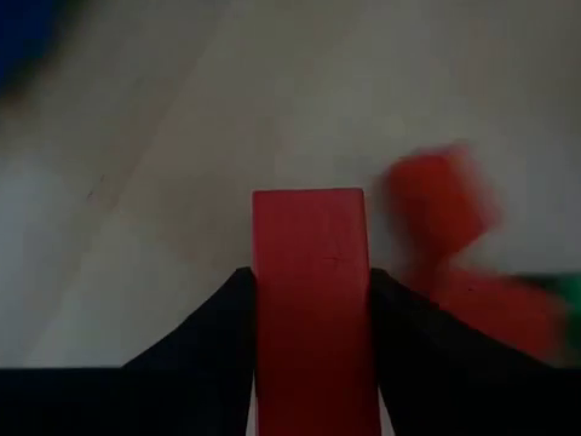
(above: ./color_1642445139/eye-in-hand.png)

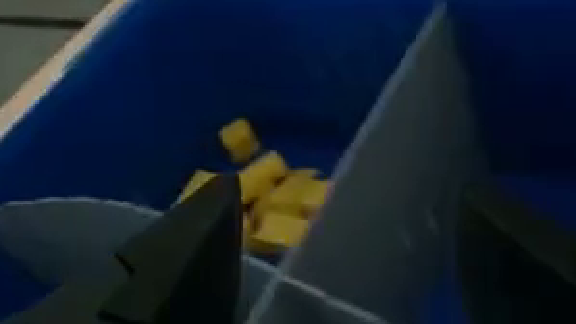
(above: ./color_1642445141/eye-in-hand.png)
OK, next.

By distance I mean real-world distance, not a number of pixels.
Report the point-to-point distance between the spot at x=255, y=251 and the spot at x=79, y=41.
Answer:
67.4 centimetres
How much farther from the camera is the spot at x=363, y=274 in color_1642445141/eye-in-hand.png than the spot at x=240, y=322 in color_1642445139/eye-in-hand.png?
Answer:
30.5 centimetres
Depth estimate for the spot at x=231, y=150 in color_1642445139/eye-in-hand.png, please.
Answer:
13.5 centimetres
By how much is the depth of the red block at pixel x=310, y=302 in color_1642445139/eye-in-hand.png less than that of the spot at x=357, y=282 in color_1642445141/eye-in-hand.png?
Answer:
28.2 centimetres
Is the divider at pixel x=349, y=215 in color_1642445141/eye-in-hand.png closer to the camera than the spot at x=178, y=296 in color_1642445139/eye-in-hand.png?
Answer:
no
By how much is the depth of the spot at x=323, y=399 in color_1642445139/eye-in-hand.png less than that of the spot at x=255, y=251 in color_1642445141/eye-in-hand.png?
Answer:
49.0 centimetres
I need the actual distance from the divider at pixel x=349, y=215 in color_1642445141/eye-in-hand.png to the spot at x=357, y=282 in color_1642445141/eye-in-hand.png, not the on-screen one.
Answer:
4.7 centimetres
